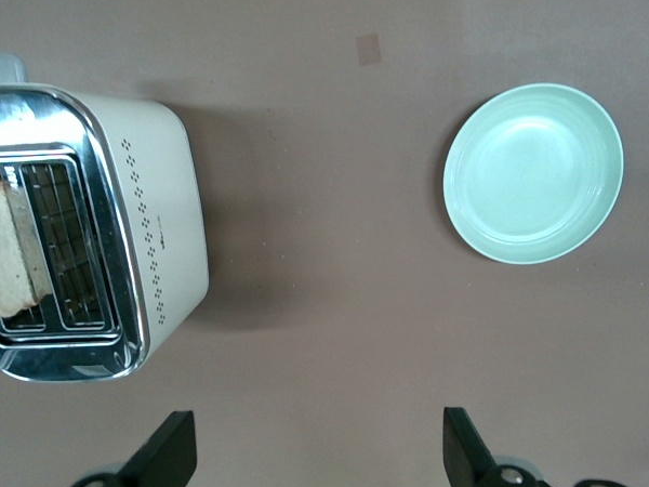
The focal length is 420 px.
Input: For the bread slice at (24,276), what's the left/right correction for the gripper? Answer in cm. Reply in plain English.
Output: The lateral offset of the bread slice at (24,276) from the gripper fingertips is 25.1 cm left.
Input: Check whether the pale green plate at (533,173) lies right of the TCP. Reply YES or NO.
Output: YES
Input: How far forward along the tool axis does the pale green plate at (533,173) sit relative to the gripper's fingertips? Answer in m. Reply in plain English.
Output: Measured along the approach axis, the fingertips are short of the pale green plate at (533,173) by 0.328 m.
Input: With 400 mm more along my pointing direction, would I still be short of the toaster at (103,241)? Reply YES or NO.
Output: NO
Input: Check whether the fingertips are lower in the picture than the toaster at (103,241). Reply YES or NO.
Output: YES.
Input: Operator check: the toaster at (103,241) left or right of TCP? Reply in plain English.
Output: The toaster at (103,241) is positioned to the gripper's left.
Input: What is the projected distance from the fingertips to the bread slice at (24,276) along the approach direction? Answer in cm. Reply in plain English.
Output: For the fingertips to be even with the bread slice at (24,276), the arm must advance 17.4 cm.
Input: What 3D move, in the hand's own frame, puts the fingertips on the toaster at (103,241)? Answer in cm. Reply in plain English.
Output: In the end effector's own frame, reaching the toaster at (103,241) takes a move of 18.5 cm left, 6.2 cm up and 17.2 cm forward.
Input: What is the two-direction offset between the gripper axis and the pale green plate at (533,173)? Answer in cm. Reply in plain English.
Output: The sideways and vertical offset from the gripper's axis to the pale green plate at (533,173) is 22.2 cm right and 13.3 cm up.
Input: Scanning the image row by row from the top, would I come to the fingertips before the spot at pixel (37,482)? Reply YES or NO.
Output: YES.
